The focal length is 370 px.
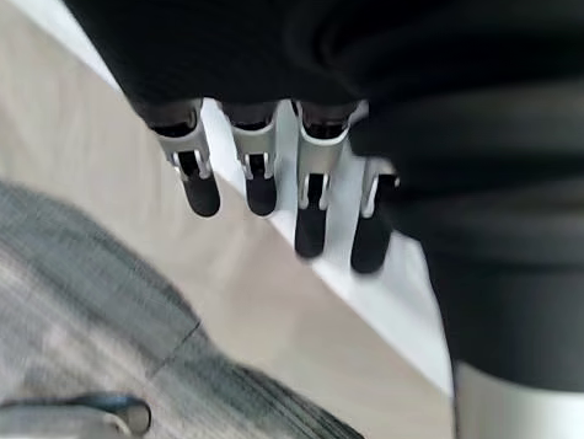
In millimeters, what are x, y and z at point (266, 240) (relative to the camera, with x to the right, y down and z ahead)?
(-18, 15, 258)

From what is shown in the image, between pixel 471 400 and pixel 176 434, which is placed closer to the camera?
pixel 471 400

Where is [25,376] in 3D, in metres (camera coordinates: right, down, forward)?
(-0.345, 0.203, 0.449)

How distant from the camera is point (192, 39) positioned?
0.228 feet

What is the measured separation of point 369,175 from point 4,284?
52.3 cm

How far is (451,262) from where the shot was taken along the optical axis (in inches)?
2.44

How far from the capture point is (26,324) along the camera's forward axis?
1.526 feet

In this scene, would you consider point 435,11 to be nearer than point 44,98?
Yes

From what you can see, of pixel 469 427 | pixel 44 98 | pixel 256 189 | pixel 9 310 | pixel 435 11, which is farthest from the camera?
pixel 9 310

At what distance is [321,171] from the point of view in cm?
15.1

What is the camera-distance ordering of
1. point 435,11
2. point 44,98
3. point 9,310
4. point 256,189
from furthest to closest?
1. point 9,310
2. point 44,98
3. point 256,189
4. point 435,11

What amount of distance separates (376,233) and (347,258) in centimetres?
3.0

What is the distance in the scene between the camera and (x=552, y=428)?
60mm

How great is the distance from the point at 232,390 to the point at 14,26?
494mm

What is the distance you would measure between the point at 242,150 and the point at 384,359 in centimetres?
17.5

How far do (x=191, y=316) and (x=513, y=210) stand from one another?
0.545m

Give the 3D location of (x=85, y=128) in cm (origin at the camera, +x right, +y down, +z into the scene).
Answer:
(-14.7, -6.4, 26.3)

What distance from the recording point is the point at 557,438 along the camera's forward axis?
60mm

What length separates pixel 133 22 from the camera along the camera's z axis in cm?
6.7

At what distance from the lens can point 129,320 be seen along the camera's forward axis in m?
0.512

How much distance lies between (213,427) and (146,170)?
0.424 metres

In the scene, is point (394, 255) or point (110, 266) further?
point (110, 266)

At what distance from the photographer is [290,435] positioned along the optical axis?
557 mm
